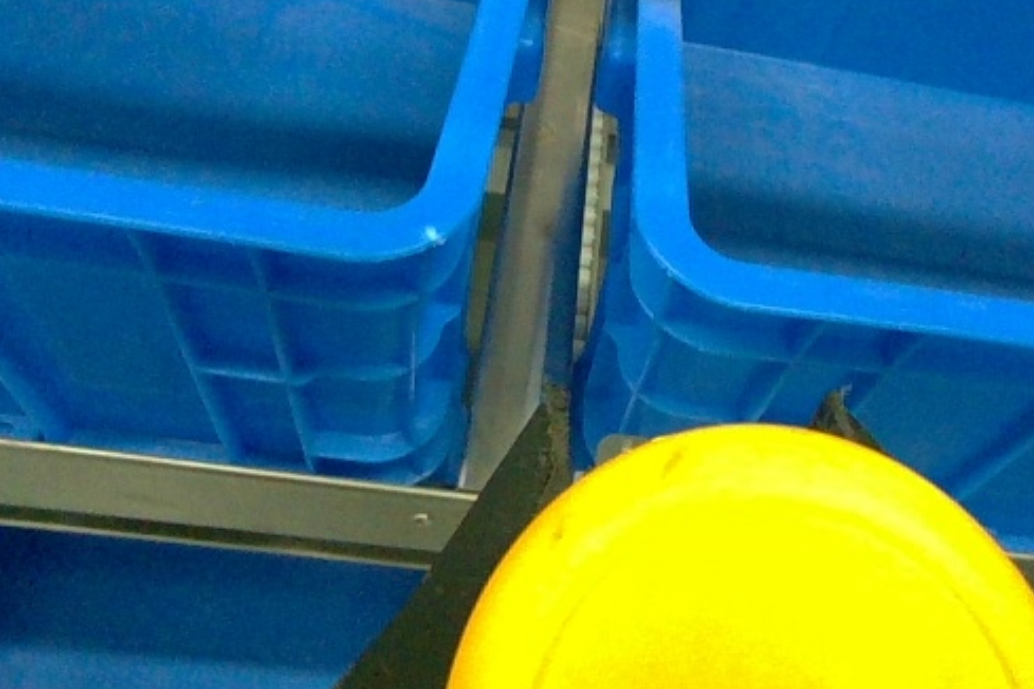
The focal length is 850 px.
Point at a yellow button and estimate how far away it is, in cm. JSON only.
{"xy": [762, 592], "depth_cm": 6.1}
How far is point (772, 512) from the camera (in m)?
0.064
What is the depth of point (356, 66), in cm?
46.5
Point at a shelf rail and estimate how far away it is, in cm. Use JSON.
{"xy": [195, 493], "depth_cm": 30.8}
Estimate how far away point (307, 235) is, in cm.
19.7
